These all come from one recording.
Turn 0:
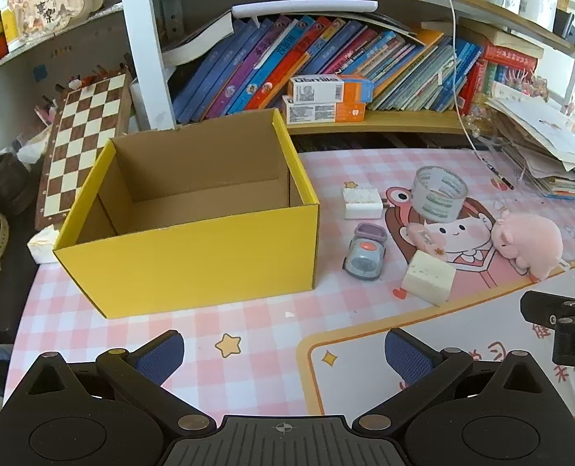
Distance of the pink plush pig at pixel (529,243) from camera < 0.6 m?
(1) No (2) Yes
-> (2) Yes
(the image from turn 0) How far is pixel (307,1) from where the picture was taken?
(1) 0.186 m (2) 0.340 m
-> (2) 0.340 m
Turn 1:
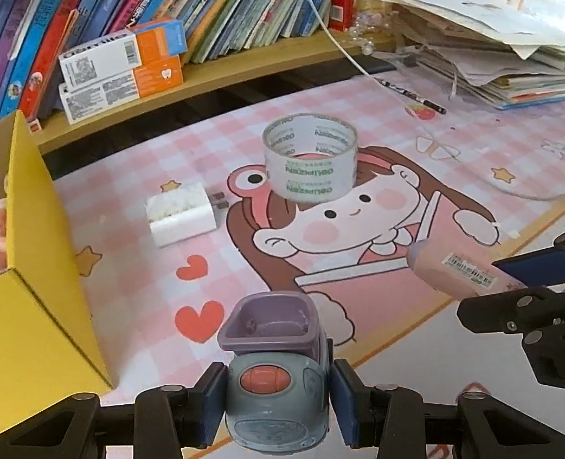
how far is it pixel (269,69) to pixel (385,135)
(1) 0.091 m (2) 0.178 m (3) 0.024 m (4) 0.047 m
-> (2) 0.178 m
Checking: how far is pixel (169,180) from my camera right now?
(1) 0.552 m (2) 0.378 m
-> (2) 0.378 m
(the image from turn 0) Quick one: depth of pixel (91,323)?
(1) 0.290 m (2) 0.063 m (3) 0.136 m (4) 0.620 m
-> (1) 0.290 m
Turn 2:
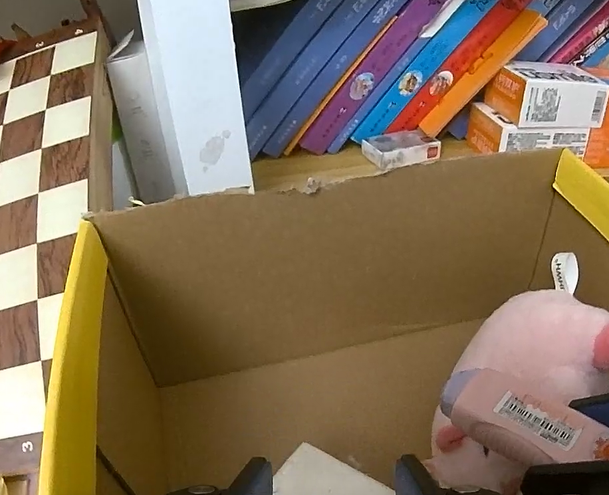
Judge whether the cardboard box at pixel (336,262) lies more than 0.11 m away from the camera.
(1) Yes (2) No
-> (1) Yes
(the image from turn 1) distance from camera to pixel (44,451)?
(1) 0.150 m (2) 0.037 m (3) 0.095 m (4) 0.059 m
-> (4) 0.059 m
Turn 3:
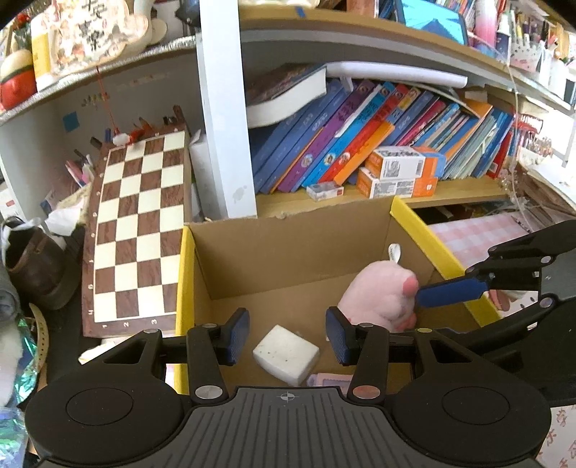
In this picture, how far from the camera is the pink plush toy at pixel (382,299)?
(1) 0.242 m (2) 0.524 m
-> (1) 0.242 m
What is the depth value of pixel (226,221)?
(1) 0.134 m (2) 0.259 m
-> (2) 0.259 m
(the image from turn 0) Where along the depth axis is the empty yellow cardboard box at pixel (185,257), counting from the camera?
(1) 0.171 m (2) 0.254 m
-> (2) 0.254 m
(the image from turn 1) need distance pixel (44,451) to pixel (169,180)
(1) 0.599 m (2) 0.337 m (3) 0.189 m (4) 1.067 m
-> (2) 0.337 m
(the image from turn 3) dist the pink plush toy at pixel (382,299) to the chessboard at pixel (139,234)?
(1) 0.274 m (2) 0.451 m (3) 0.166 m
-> (1) 0.274 m
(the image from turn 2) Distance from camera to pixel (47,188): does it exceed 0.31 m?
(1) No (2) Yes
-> (1) No
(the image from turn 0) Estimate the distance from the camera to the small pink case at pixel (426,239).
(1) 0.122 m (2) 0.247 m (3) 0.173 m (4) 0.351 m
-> (4) 0.351 m
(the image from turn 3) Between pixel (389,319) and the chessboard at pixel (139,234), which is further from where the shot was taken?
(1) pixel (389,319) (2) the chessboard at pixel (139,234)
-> (2) the chessboard at pixel (139,234)
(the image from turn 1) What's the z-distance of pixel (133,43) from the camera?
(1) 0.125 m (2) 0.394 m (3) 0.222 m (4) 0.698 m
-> (2) 0.394 m
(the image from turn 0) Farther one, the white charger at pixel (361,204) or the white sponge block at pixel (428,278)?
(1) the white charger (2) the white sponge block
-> (1) the white charger
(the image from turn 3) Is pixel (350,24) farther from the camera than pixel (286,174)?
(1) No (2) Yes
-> (1) No
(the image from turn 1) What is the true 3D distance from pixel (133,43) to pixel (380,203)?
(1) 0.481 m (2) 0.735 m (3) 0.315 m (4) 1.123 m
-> (3) 0.315 m
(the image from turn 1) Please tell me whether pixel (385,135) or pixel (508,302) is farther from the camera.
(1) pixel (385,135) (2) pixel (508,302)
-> (1) pixel (385,135)
